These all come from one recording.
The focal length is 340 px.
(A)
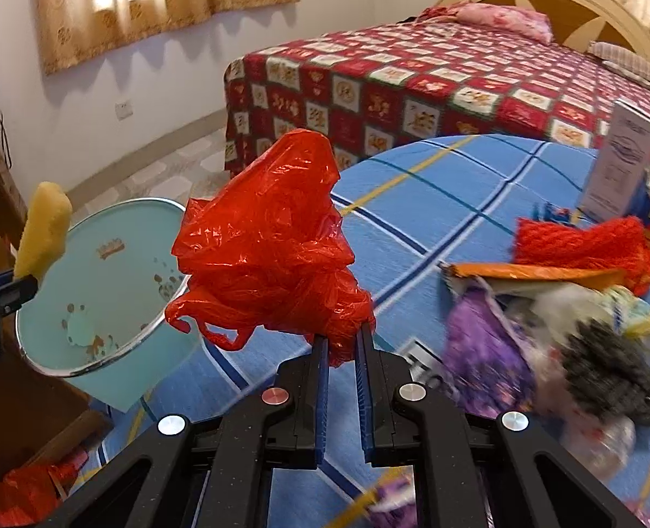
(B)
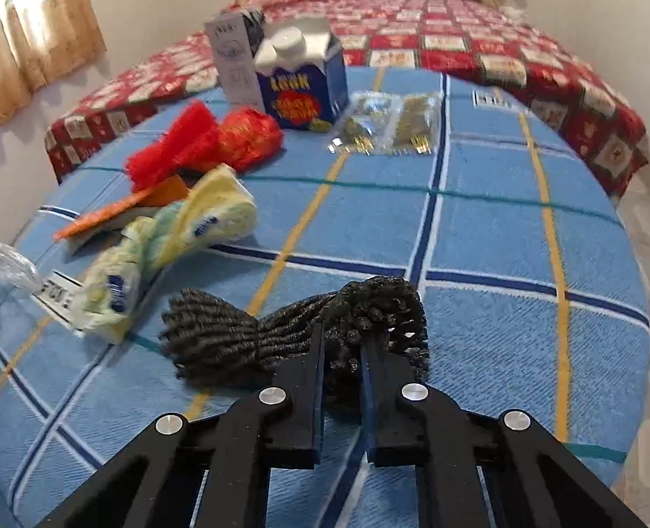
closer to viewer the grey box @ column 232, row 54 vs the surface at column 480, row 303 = The surface at column 480, row 303.
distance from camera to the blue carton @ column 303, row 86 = 28.3 cm.
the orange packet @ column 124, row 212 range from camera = 23.1 cm.
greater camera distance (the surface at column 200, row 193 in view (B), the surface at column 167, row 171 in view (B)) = The surface at column 167, row 171 in view (B).
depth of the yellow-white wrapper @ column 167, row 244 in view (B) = 17.9 cm.
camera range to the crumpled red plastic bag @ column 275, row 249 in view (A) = 9.3 cm.
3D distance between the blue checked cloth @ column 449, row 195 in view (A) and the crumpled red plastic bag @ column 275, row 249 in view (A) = 23.8 cm.
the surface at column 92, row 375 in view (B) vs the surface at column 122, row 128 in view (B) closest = The surface at column 92, row 375 in view (B).
